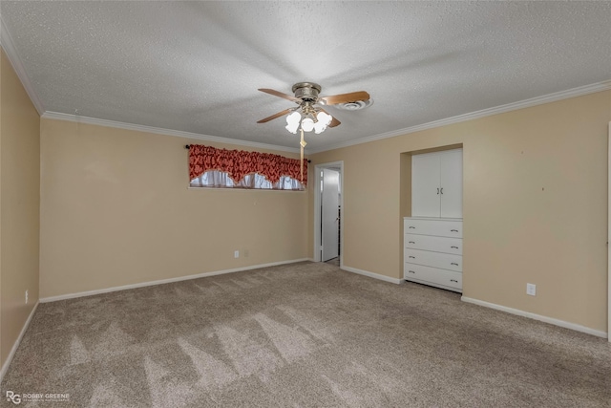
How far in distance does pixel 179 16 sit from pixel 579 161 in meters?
3.67

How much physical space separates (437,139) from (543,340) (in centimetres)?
254

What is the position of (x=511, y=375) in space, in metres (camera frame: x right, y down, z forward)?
(1.49, 1.24, 2.08)

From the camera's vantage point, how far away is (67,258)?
144 inches

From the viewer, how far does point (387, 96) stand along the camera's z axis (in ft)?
9.72

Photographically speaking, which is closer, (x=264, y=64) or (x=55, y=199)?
(x=264, y=64)

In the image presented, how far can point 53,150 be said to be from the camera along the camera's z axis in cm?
358

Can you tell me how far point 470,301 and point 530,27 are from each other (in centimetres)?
300

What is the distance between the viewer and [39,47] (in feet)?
6.76

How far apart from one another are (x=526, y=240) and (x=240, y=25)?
3468mm

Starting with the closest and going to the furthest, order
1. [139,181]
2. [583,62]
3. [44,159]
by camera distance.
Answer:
[583,62]
[44,159]
[139,181]

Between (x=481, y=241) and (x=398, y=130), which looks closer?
(x=481, y=241)

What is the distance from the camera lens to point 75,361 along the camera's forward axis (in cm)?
221

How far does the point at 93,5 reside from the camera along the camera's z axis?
1.64 meters

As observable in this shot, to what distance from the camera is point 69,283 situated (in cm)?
368

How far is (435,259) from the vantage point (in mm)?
4180

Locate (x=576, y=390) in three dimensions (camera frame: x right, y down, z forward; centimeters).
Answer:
(181, 124, 192)

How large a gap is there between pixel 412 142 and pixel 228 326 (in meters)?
3.46

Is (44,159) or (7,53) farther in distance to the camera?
(44,159)

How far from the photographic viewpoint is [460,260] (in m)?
3.92

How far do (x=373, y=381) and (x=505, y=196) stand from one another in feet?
8.53

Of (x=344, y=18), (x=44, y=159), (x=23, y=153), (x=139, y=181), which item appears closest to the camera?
(x=344, y=18)

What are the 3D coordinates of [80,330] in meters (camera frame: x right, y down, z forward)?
(-2.15, 1.20, 2.75)
